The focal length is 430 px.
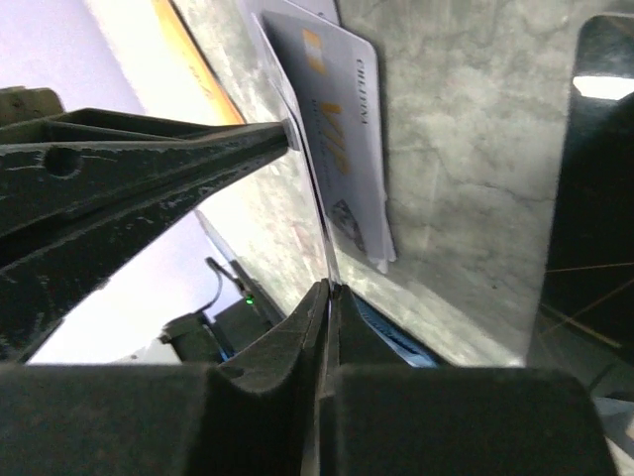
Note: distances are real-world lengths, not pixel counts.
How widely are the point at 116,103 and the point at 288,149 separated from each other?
59.4 centimetres

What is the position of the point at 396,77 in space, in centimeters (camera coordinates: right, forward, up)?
(1.8, 9.4, 3.6)

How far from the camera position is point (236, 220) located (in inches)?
17.20

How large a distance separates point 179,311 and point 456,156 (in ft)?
2.815

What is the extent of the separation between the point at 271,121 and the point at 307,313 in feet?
0.334

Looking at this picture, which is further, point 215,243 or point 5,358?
point 215,243

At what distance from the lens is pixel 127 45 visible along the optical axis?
0.442m

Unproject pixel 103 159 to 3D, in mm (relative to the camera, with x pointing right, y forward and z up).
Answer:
(-59, 123, 22)

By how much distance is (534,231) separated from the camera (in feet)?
0.269

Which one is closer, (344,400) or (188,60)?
(344,400)

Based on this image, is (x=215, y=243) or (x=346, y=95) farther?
(x=215, y=243)

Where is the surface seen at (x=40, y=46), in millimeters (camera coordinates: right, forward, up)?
(-367, 593, 255)

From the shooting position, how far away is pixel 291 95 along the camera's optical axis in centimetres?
13.9

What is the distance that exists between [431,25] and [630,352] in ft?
0.230

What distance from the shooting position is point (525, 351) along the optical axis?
108 millimetres

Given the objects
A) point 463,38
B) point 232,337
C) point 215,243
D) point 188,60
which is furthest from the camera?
point 215,243

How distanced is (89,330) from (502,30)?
0.871 metres

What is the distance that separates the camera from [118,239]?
12.8 centimetres

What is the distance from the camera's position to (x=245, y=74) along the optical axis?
183 mm

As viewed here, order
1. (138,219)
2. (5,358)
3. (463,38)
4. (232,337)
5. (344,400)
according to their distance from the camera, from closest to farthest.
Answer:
(344,400)
(463,38)
(5,358)
(138,219)
(232,337)

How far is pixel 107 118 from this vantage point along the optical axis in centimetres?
16.5

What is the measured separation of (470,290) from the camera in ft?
0.379
